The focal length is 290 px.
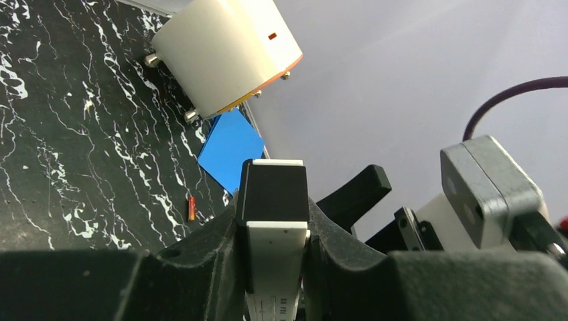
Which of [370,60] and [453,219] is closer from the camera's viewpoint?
[453,219]

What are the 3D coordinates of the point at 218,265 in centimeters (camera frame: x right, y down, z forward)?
(-1.4, 2.3, 6.5)

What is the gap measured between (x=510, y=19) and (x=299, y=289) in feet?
2.56

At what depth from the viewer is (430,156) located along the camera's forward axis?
2.400 ft

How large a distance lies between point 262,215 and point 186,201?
1.531 feet

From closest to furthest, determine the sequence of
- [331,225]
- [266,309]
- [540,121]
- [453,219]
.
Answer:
1. [331,225]
2. [266,309]
3. [453,219]
4. [540,121]

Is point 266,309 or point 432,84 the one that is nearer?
point 266,309

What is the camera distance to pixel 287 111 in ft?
2.84

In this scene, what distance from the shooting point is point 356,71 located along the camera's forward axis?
76.5 cm

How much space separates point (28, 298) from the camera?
0.100ft

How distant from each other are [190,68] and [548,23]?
2.368ft

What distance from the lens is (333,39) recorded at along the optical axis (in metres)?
0.77

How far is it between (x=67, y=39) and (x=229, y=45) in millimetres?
242

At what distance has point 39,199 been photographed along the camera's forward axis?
33.2 cm

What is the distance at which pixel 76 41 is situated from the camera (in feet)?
1.45

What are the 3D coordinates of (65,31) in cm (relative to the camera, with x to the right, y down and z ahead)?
(-32.3, -20.0, 43.3)

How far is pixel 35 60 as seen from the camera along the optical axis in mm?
382
